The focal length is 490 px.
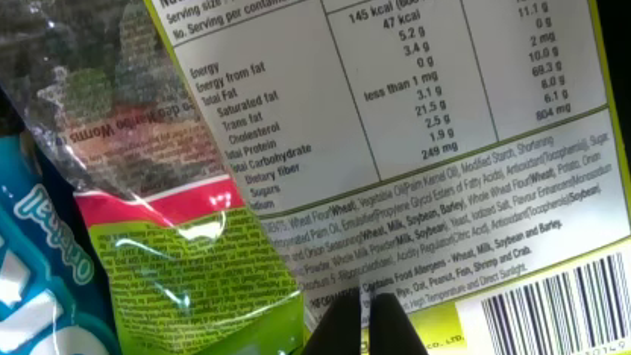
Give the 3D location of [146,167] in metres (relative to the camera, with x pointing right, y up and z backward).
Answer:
(-0.044, 0.003, -0.134)

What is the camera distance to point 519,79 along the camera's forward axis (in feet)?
0.283

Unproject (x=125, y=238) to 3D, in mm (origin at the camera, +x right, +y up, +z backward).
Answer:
(-52, -17, -142)

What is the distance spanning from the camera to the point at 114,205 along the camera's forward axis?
0.139m

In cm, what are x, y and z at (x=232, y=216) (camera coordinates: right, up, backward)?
(-2.2, -1.0, -13.6)

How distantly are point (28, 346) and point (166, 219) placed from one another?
0.046 metres

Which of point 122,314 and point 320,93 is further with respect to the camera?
point 122,314

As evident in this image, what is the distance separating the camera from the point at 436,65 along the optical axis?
8.7 centimetres

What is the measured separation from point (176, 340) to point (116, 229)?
0.119 ft

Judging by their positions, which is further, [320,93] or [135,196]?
[135,196]

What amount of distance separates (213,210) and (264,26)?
0.064m

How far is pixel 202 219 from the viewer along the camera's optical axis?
0.138 m

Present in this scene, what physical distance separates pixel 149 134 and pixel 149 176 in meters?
0.012

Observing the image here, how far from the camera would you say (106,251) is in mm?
144

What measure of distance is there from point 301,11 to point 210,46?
1.7 centimetres

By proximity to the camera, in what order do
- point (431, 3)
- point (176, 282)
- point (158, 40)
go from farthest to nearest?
point (176, 282) > point (158, 40) > point (431, 3)

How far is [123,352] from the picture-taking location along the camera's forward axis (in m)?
0.155

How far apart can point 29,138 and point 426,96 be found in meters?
0.105

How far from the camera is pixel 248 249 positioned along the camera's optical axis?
13.8 cm

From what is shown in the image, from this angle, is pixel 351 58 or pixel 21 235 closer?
pixel 351 58

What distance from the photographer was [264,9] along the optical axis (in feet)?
0.277

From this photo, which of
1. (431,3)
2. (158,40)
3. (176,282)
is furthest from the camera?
(176,282)

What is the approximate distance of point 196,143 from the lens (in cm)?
13.2
